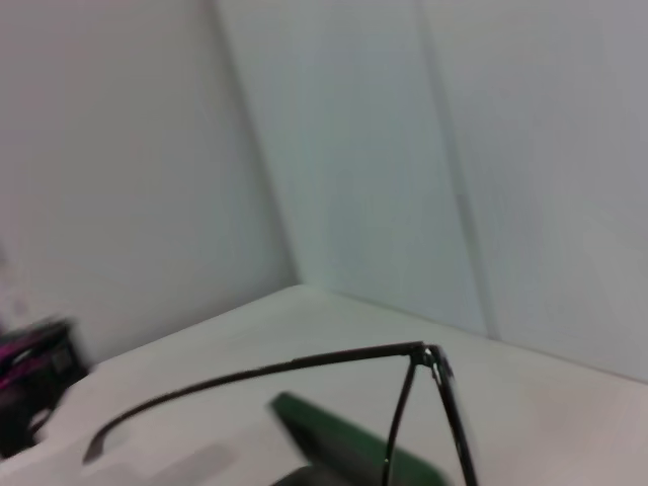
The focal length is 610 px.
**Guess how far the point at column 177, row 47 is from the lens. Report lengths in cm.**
83.6 centimeters

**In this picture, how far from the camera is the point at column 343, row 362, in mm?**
673 millimeters

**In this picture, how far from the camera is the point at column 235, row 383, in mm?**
686 millimeters

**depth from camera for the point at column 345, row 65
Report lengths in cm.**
68.7 centimeters

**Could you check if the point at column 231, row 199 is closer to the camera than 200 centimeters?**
Yes

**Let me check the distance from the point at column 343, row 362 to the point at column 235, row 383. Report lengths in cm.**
12.4 centimeters

